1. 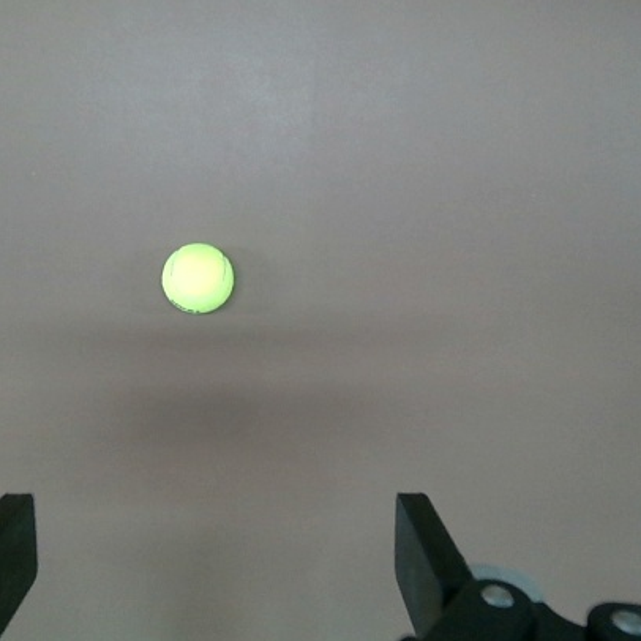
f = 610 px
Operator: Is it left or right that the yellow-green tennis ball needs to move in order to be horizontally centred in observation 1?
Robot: right
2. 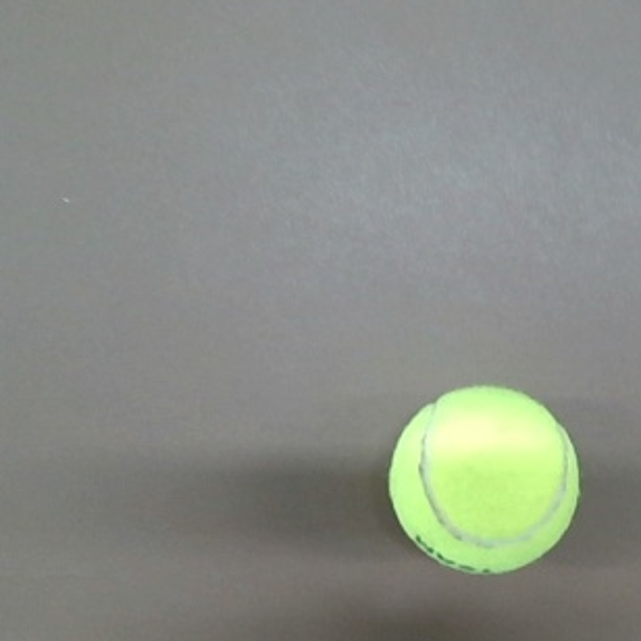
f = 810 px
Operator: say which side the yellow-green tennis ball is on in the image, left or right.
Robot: right
